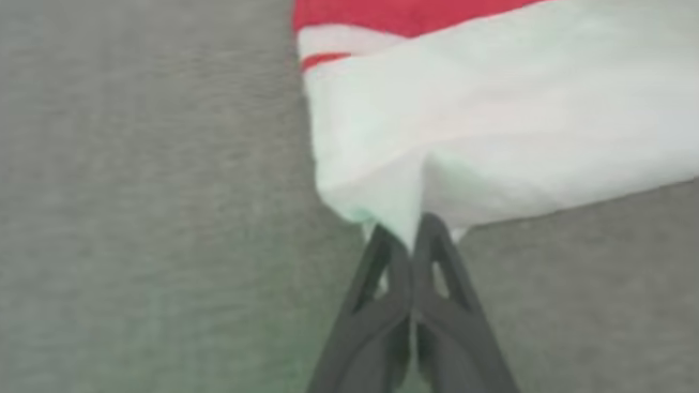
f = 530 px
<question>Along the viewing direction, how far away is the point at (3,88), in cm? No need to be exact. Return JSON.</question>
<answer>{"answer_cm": 18}</answer>
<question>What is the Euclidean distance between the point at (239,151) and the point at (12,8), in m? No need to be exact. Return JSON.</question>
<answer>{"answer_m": 0.12}</answer>
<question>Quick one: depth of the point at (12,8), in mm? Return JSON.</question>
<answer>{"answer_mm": 201}</answer>
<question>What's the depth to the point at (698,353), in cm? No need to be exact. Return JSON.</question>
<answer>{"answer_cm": 10}</answer>
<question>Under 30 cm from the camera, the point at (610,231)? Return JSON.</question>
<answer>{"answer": true}</answer>
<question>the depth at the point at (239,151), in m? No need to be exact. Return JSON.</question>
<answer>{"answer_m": 0.15}</answer>
